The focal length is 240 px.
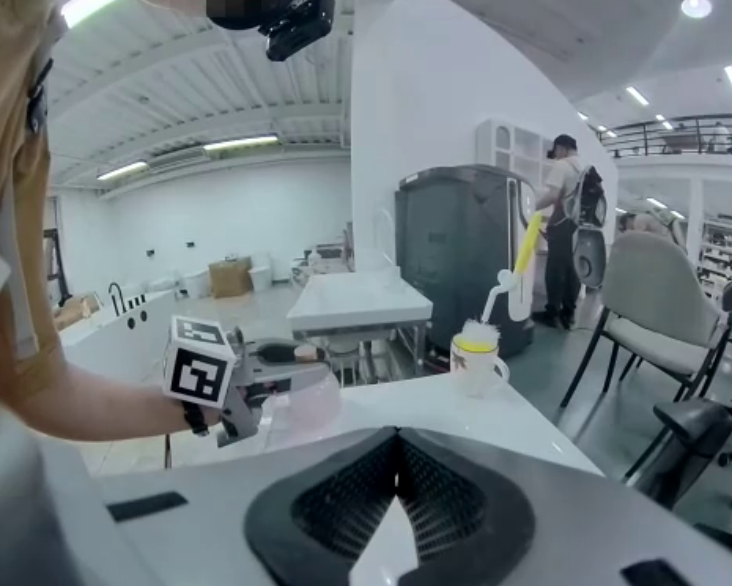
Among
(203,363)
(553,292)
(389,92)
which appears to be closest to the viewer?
(203,363)

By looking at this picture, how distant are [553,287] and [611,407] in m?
1.181

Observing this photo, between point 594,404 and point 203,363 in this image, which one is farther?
point 594,404

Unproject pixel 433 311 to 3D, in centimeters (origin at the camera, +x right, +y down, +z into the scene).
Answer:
(34.4, 9.0, 117.4)

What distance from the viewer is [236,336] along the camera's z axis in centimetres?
27.8

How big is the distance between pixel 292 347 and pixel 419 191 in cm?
110.5

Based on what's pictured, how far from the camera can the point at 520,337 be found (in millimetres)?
1186

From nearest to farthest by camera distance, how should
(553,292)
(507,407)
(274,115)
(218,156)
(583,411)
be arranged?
(507,407), (583,411), (553,292), (274,115), (218,156)

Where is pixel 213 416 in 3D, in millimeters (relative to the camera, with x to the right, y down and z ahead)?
(-199, 151, 259)

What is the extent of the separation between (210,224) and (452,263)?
16.428 ft

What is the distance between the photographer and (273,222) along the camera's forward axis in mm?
4518

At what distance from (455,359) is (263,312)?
10.845 ft

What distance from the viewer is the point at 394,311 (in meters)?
0.756

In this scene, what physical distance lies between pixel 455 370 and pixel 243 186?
5.143m

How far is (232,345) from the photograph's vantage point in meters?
0.267

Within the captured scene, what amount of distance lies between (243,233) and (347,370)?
13.344 ft

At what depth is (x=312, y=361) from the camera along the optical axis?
307 mm

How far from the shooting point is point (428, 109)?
190.4cm

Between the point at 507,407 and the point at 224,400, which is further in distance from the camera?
the point at 507,407

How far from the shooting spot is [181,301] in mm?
4174

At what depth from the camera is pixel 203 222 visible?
4351mm

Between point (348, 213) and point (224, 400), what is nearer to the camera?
point (224, 400)

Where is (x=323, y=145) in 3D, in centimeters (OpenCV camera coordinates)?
(-84.1, -273.3, 412.6)
